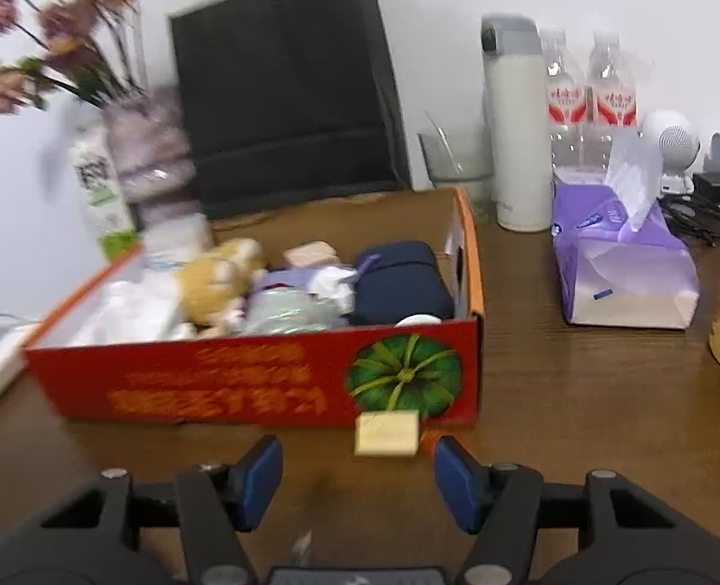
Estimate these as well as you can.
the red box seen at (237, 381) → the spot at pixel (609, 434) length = 20.8 cm.
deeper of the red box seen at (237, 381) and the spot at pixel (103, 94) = The spot at pixel (103, 94).
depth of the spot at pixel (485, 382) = 26.5 cm.
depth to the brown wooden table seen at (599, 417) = 21.9 cm.
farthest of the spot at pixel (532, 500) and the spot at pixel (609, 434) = The spot at pixel (609, 434).
